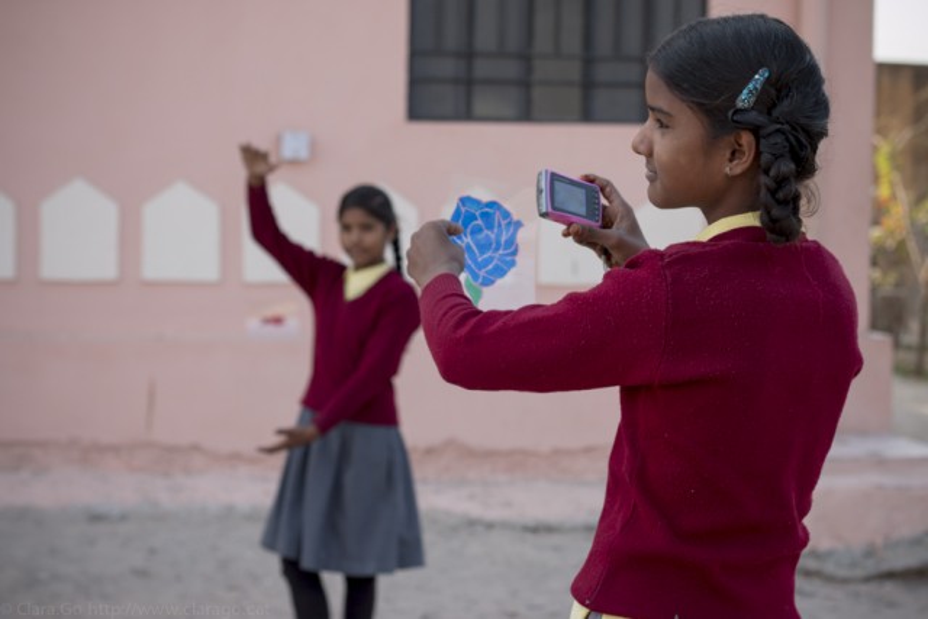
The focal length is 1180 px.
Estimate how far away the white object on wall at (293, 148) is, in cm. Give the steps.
Edge pixels: (278, 145), (311, 145)
Real span ≈ 14.0 cm
Apparent span = 311 - 278 = 33 px
Depth = focal length · real span / apparent span = 1180 · 14.0 / 33 = 500.6 cm
